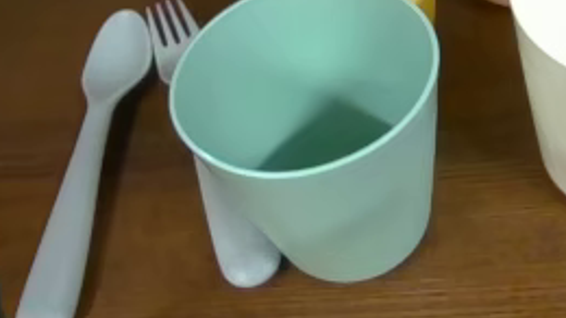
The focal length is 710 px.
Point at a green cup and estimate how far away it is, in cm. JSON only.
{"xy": [303, 83], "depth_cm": 25.1}
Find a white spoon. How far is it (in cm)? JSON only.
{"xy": [120, 53], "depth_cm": 33.3}
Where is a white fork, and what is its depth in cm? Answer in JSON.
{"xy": [247, 255], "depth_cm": 25.2}
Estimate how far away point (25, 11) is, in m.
0.387
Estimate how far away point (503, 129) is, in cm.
27.6
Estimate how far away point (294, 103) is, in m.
0.254
